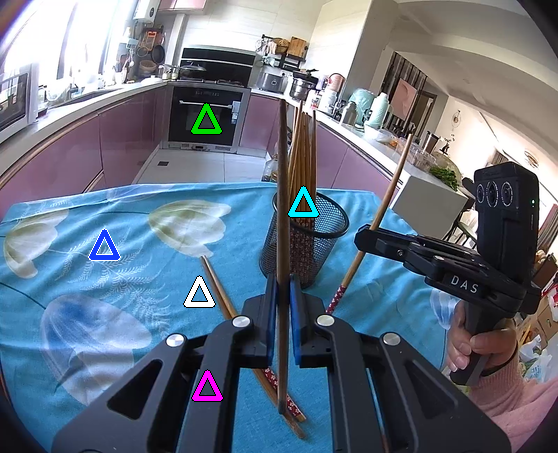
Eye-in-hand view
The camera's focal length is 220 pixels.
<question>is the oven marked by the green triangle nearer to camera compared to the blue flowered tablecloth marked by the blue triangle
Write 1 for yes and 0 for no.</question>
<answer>0</answer>
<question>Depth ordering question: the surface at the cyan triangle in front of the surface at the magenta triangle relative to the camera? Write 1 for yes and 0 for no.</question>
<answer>0</answer>
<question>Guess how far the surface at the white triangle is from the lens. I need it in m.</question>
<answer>The surface at the white triangle has a depth from the camera of 0.22 m.</answer>
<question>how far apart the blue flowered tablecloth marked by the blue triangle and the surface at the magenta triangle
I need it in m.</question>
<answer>Going straight from the blue flowered tablecloth marked by the blue triangle to the surface at the magenta triangle covers 0.28 m.</answer>
